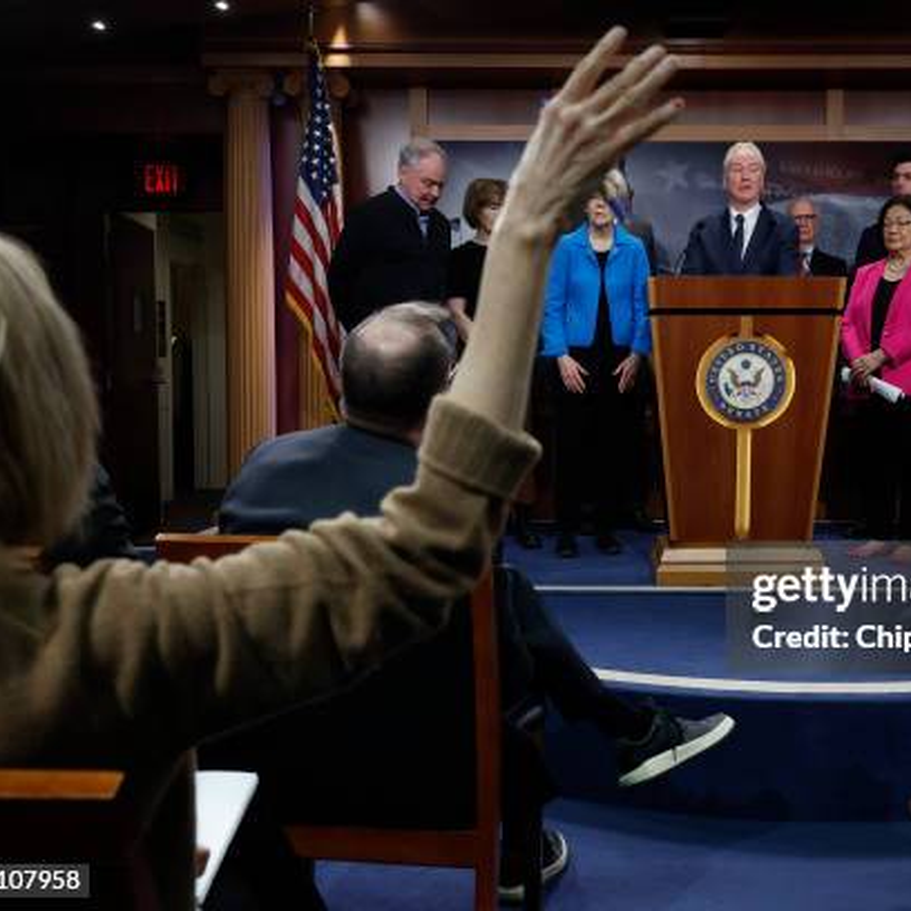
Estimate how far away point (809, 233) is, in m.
5.72
